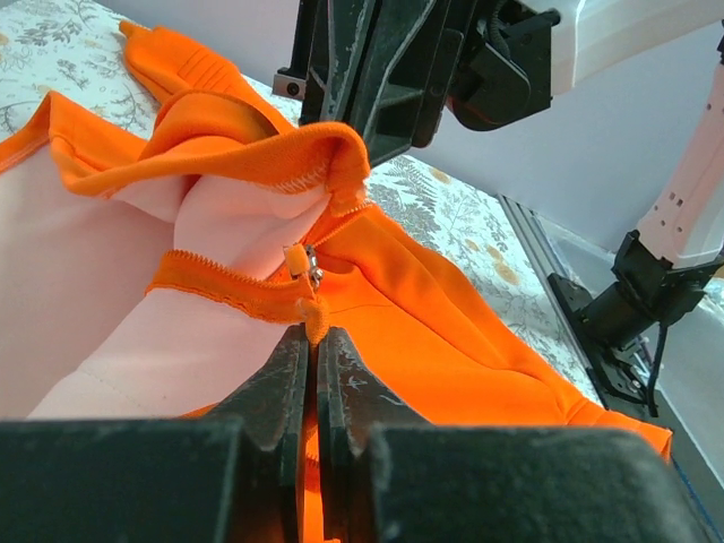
Operator: How far from the camera would you say point <410, 310> is? Use a full sentence.
Robot: Point <410, 310> is at a depth of 43.4 centimeters.
Operator: Point <347, 249> further away than point <559, 268>?
Robot: no
Operator: Depth check: is point <503, 410> in front of point <456, 252> from the camera's point of view?
Robot: yes
Operator: how far is point <274, 396> from point <25, 365> in real life
Use a full sentence.
Robot: The distance from point <25, 365> to point <274, 396> is 22.3 centimeters.
